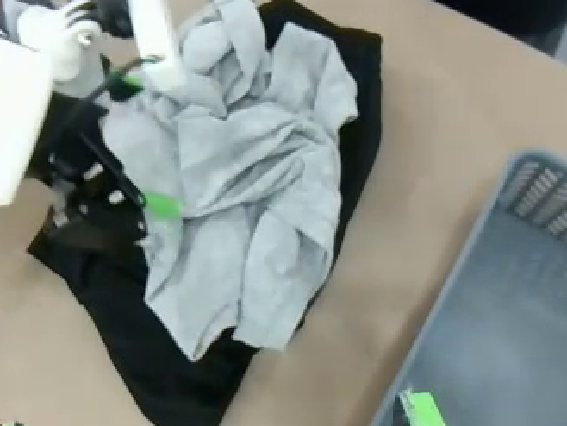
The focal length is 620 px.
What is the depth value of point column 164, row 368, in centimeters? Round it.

~50 cm

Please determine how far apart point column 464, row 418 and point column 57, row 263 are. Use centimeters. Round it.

~37 cm

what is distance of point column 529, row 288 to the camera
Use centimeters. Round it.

~49 cm

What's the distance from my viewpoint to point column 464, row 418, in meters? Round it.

~0.48 m

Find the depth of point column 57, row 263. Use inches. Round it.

~21 in

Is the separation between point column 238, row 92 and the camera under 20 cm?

Nope

